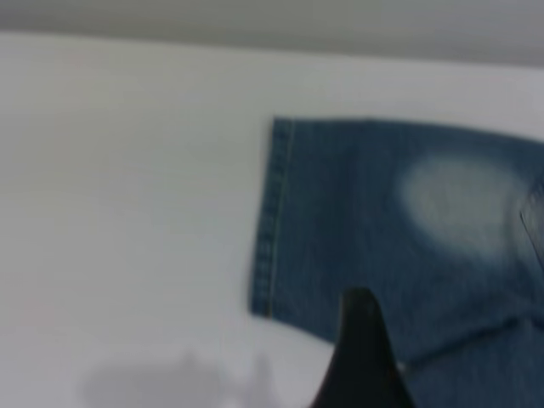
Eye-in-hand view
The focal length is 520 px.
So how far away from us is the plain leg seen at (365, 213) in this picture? Roughly 17.8 in.
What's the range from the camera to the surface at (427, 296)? Roughly 16.7 in.
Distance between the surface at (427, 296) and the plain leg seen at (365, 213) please Roughly 3.3 in.
